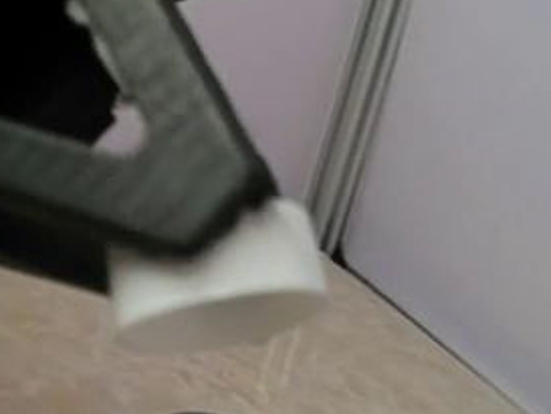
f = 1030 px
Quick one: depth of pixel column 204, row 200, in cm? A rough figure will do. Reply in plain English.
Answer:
The z-distance from the camera to pixel column 204, row 200 is 12 centimetres.
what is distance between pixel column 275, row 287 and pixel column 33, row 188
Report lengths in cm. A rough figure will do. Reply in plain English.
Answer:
The direct distance between pixel column 275, row 287 and pixel column 33, row 188 works out to 3 centimetres.
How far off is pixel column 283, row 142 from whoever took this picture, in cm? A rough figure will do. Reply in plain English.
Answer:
From where the picture was taken, pixel column 283, row 142 is about 97 centimetres away.
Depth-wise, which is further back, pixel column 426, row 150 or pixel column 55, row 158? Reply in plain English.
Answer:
Out of pixel column 426, row 150 and pixel column 55, row 158, the one further from the camera is pixel column 426, row 150.
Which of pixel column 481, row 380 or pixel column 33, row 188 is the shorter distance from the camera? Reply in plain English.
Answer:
Between pixel column 481, row 380 and pixel column 33, row 188, the one closer to the camera is pixel column 33, row 188.
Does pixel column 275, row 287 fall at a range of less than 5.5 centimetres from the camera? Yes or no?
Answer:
No.
